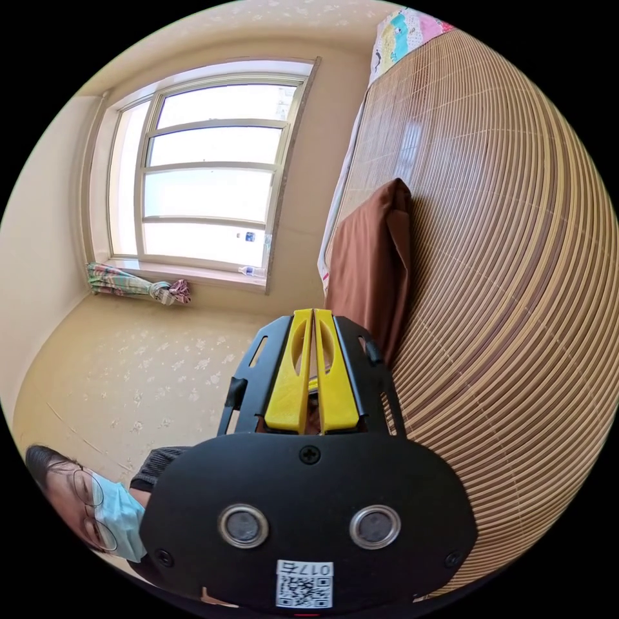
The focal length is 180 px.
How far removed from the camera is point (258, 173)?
1252mm

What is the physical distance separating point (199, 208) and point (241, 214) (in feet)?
1.46

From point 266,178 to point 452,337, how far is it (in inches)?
69.23

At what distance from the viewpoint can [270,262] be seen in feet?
4.91

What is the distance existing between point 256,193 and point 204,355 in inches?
57.92

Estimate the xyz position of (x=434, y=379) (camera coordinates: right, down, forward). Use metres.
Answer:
(0.174, 0.085, 0.204)

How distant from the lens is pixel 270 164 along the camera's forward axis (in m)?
1.19

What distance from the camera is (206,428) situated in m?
0.84

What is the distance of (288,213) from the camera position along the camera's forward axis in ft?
4.17

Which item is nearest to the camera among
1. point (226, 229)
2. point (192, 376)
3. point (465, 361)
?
point (465, 361)

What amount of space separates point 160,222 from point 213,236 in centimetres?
65.3

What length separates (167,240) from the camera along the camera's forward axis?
58.57 inches

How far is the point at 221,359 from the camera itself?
1.29 meters

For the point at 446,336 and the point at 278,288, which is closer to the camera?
the point at 446,336

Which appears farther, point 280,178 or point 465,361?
point 280,178

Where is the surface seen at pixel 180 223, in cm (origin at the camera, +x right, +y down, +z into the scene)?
(-131.1, -95.9, 141.1)

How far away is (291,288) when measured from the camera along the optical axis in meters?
1.69

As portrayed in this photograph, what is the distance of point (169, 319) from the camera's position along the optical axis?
57.65 inches

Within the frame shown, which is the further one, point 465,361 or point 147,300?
point 147,300

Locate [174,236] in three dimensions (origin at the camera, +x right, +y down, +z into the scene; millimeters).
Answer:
(-1434, -862, 1480)

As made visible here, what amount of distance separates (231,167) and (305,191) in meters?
0.75

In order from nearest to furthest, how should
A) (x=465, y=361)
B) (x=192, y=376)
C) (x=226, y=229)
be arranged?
(x=465, y=361), (x=192, y=376), (x=226, y=229)

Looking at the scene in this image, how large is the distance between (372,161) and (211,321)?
1.74 m
